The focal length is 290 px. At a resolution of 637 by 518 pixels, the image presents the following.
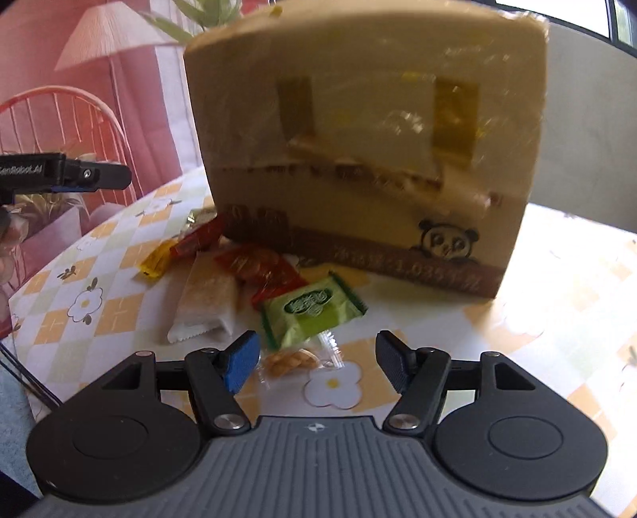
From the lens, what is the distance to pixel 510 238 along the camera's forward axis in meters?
0.181

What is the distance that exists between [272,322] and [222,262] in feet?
0.278

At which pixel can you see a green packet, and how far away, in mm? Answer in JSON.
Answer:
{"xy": [311, 310], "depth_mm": 216}

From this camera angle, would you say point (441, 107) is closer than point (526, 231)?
Yes

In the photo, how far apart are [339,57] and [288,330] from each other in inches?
7.47

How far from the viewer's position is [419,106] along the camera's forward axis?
0.519ft

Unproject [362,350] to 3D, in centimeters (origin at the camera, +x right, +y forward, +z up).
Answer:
(3.3, 20.2, -6.1)

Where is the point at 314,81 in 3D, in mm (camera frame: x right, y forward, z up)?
(-1, 177, 125)

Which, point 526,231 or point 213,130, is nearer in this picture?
point 213,130

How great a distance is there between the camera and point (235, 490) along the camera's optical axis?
3.7 cm

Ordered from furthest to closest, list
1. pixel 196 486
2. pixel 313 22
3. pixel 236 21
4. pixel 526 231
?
pixel 526 231 > pixel 236 21 > pixel 313 22 > pixel 196 486

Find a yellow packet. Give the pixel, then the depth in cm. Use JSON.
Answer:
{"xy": [155, 259], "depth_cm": 30.2}

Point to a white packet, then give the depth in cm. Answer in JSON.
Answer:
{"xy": [206, 303], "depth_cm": 22.7}

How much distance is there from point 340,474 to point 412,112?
0.611ft

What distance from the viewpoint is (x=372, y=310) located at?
23.2cm

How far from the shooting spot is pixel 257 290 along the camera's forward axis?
24.7cm

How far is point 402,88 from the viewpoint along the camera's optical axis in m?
0.156

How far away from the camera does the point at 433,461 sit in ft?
0.145

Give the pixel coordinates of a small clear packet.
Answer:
[292,360]

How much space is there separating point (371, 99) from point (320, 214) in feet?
0.352

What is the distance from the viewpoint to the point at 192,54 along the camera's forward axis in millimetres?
201
